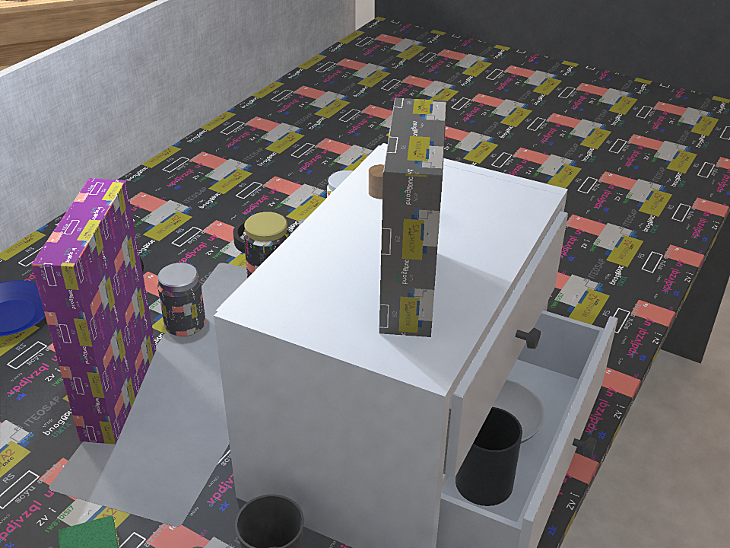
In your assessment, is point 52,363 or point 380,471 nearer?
point 380,471

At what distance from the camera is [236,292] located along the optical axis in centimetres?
105.4

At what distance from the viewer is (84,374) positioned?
3.961ft

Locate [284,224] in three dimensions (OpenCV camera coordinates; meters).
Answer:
(-0.137, -0.084, 1.514)

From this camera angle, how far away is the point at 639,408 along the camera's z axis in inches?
98.83

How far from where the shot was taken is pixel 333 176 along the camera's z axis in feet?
5.58

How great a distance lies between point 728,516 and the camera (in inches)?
87.27

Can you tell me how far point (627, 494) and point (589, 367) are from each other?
3.944ft

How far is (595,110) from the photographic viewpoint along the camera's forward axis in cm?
214.9

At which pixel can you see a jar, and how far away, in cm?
(181,299), 142.6 cm

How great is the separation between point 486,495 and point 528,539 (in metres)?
0.15

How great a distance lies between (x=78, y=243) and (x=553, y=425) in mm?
715

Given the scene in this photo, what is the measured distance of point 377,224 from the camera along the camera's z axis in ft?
3.85

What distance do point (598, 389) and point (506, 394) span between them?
0.472 ft

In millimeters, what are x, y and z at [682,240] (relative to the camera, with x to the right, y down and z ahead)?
(616, -64, 1716)

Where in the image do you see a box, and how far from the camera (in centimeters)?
(411, 216), 89.8 centimeters

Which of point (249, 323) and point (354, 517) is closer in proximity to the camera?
point (249, 323)

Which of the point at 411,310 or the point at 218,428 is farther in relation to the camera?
the point at 218,428

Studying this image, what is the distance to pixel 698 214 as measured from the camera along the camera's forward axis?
1.79 metres
